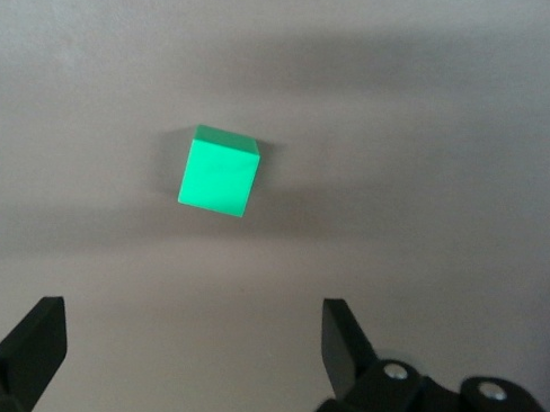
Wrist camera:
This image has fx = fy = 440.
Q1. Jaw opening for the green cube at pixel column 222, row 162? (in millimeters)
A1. 33 mm

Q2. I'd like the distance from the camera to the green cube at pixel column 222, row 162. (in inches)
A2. 8 in

